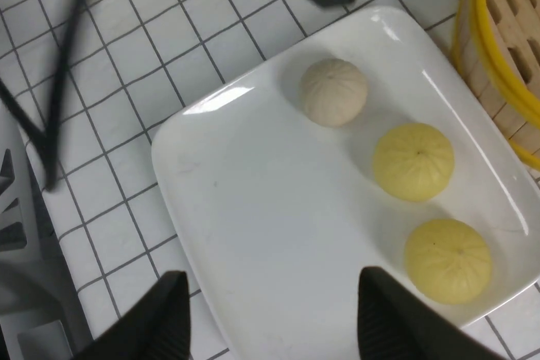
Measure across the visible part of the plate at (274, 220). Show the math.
Physical span ≈ 24.6 cm
Opposite edges: (201, 288), (493, 122)
Span in pixels = sqrt((493 - 201)^2 + (288 - 122)^2) = 336 px
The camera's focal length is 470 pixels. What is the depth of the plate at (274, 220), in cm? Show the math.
Distance from the camera = focal length * physical span / span in pixels = 470 * 24.6 / 336 = 34.4 cm
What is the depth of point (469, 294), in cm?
30.0
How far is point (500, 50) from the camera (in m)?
0.335
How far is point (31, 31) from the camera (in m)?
0.476
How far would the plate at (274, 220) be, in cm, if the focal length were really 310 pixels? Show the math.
Distance from the camera = focal length * physical span / span in pixels = 310 * 24.6 / 336 = 22.7 cm
